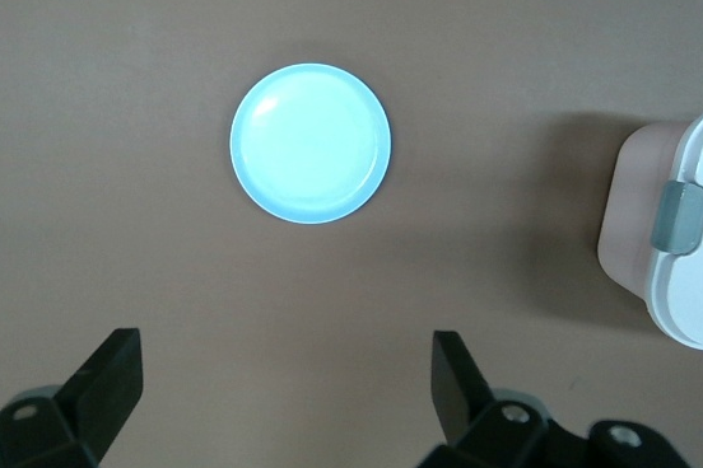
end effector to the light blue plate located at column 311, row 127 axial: 16.8 inches.
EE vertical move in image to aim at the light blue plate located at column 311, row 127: Up.
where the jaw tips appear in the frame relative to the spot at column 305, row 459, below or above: Above.
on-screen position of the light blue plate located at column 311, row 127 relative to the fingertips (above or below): Above.
